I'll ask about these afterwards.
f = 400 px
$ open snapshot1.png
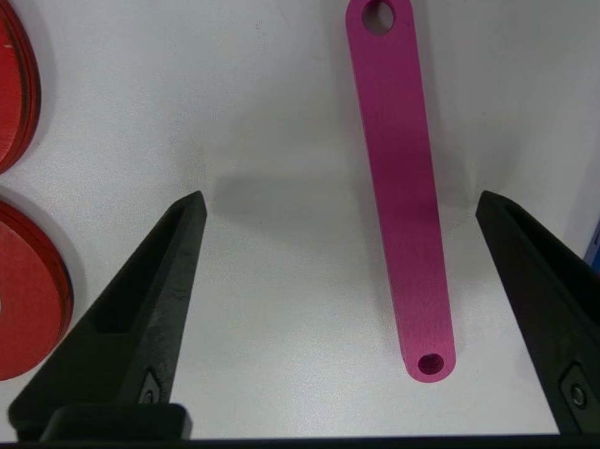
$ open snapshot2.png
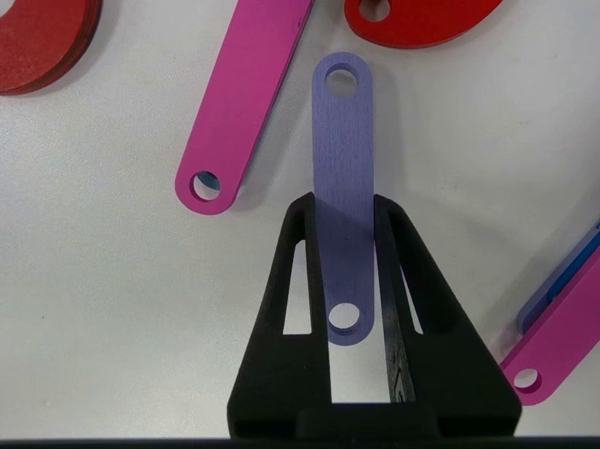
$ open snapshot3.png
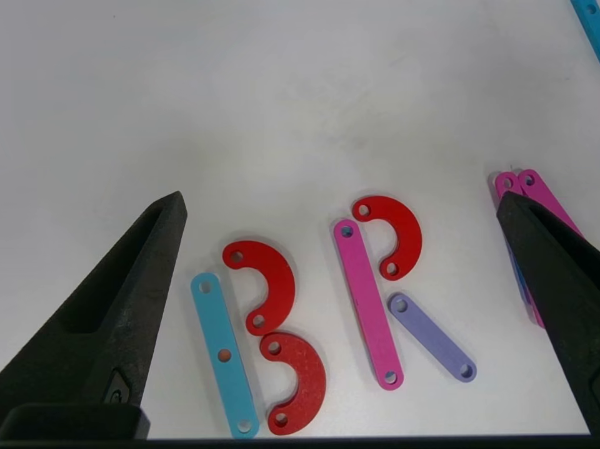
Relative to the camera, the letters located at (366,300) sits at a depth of 302 mm.
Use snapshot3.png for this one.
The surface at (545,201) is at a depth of 324 mm.
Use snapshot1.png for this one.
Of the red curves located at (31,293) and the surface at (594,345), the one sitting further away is the red curves located at (31,293).
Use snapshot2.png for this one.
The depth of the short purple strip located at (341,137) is 115 mm.
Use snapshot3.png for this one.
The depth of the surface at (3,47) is 320 mm.
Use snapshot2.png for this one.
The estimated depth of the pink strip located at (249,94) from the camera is 123 mm.
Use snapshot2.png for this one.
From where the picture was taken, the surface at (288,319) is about 148 mm away.
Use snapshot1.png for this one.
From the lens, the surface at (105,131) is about 124 mm away.
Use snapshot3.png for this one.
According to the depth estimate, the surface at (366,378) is 303 mm from the camera.
